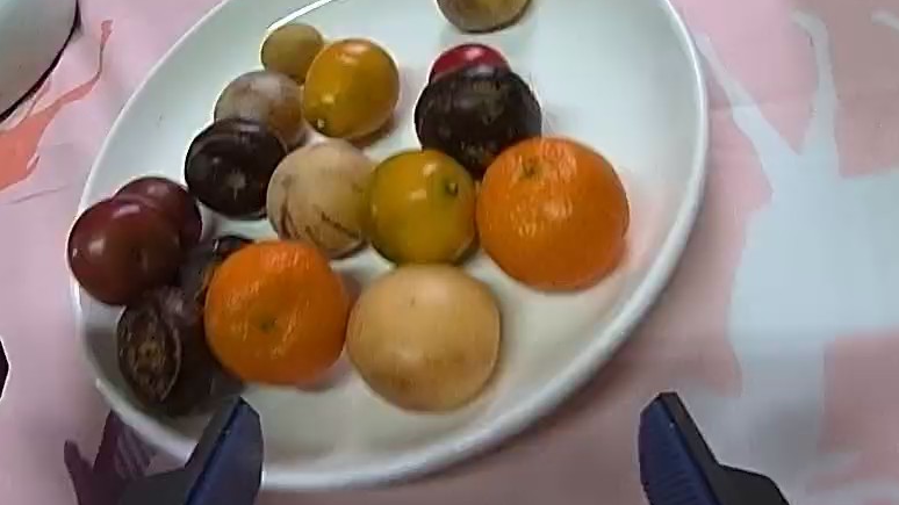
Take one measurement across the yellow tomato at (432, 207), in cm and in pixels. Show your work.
Physical size: about 3.3 cm
Endpoints: (368, 207), (474, 207)
Size in pixels = 474 - 368 = 106 px
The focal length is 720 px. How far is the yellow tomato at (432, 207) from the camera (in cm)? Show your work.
Depth = focal length * physical size / size in pixels = 720 * 3.3 / 106 = 22.4 cm
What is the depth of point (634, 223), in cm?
22.3
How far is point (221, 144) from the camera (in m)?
0.260
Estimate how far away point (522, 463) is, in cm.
20.8
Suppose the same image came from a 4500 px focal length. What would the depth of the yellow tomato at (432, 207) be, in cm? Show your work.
Depth = focal length * physical size / size in pixels = 4500 * 3.3 / 106 = 140.1 cm
